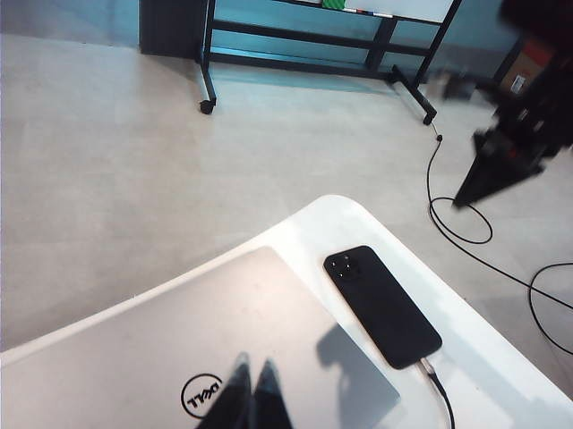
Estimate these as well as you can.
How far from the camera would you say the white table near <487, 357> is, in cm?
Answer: ~49.8 centimetres
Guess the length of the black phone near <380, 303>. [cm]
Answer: ~16.3 centimetres
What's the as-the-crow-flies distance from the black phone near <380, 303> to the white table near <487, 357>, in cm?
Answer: ~14.7 centimetres
